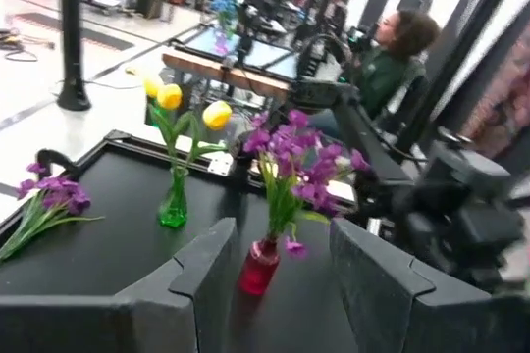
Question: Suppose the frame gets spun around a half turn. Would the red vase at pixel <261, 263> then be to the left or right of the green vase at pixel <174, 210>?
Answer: Left

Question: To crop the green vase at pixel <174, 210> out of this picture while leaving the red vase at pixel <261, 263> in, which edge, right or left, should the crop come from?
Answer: Left

